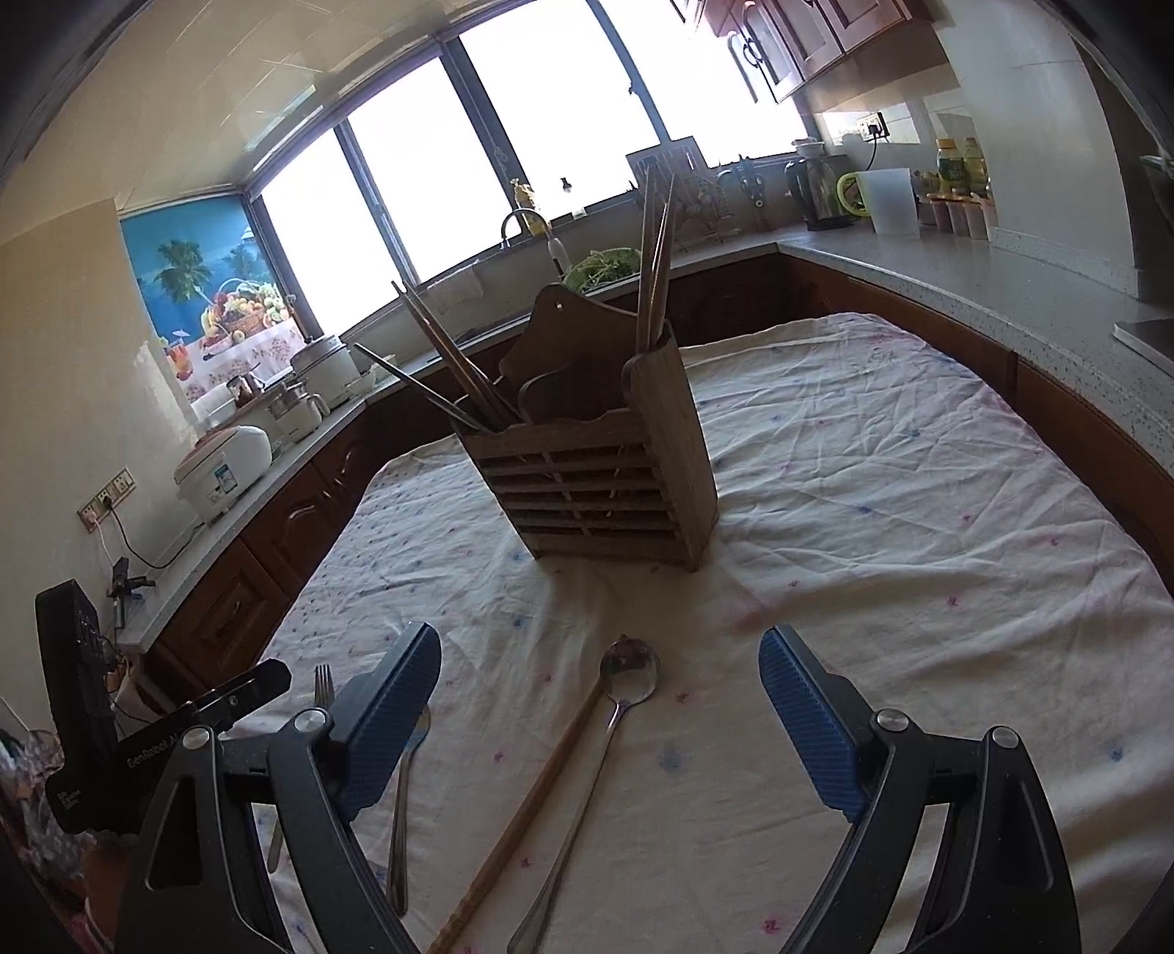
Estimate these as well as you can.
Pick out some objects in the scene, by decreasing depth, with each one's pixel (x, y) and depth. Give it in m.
1. white rice cooker: [326, 367], 1.568 m
2. metal kettle: [245, 387], 1.432 m
3. green vegetable: [599, 269], 1.393 m
4. white rice cooker: [221, 468], 0.995 m
5. metal kettle: [811, 182], 0.930 m
6. clear plastic pitcher: [888, 197], 0.628 m
7. wooden chopsticks: [496, 412], 0.316 m
8. metal fork: [323, 690], 0.309 m
9. wooden utensil holder: [635, 481], 0.260 m
10. metal spoon: [629, 668], 0.221 m
11. wooden chopsticks: [656, 251], 0.218 m
12. wooden chopsticks: [508, 843], 0.171 m

